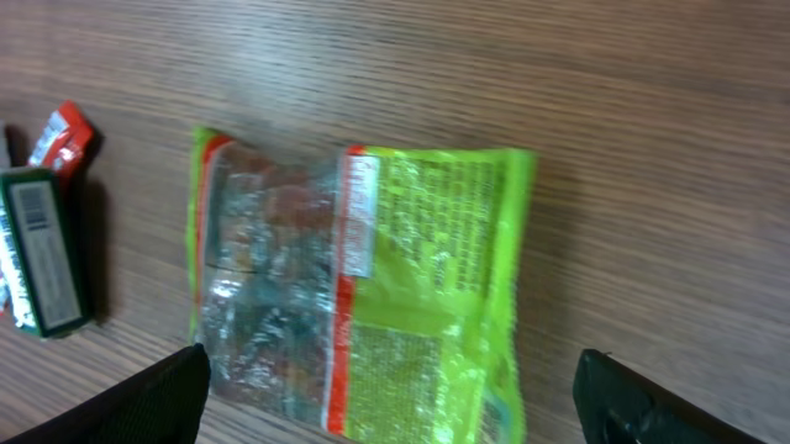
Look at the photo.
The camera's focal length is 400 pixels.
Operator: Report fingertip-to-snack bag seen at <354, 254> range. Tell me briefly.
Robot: My estimate: 7.2 centimetres.
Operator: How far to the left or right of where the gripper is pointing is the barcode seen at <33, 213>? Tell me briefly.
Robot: Looks like 19.5 centimetres left.
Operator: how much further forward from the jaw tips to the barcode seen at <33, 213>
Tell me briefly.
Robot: About 12.4 centimetres, forward only.
